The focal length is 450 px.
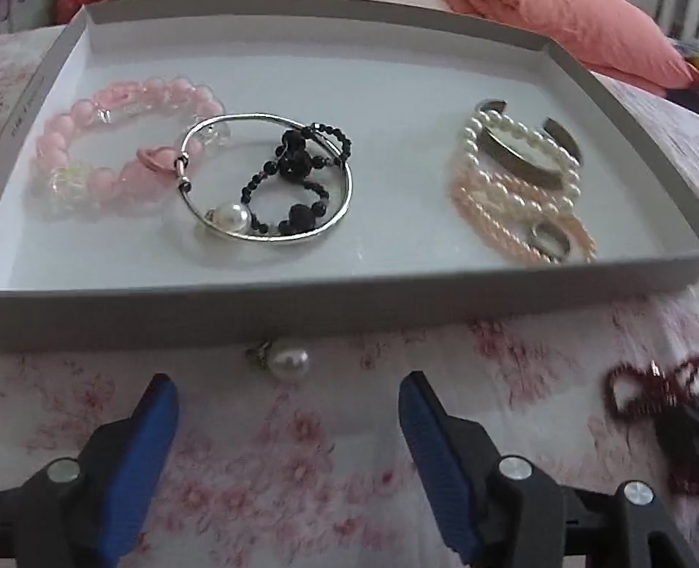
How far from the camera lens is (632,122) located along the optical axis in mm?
228

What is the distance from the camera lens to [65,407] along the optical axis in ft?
0.357

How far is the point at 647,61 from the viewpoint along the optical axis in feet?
3.158

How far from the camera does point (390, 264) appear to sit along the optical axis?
162 millimetres

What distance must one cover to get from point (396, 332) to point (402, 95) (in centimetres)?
14.8

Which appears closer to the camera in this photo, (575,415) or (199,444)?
(199,444)

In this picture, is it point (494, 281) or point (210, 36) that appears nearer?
point (494, 281)

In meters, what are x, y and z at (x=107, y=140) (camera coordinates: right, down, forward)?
(-0.105, -0.064, 0.169)

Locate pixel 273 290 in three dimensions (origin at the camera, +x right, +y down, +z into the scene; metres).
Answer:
(-0.018, 0.002, 0.107)

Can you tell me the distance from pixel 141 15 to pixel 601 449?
311 mm

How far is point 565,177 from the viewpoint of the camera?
0.649 ft

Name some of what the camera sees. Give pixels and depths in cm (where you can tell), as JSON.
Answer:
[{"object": "pink bead bracelet", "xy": [117, 147]}, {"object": "loose pearl earring", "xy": [285, 361], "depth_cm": 12.5}]

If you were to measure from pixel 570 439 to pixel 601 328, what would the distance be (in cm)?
5.4

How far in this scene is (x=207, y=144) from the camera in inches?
6.94

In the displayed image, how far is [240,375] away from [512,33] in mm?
296

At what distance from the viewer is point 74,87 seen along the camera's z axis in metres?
0.187

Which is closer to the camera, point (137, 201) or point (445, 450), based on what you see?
point (445, 450)

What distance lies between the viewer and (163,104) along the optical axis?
0.607ft
